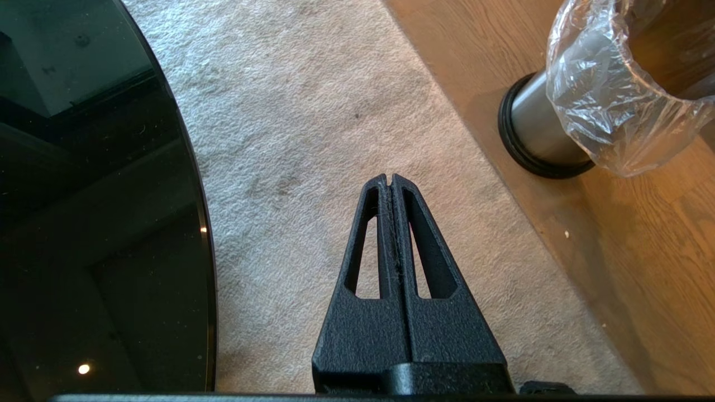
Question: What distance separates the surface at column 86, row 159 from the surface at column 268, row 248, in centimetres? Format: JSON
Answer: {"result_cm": 44.2}

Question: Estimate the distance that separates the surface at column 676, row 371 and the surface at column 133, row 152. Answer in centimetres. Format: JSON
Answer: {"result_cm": 92.1}

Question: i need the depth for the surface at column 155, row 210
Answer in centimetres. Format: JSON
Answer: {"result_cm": 24.8}

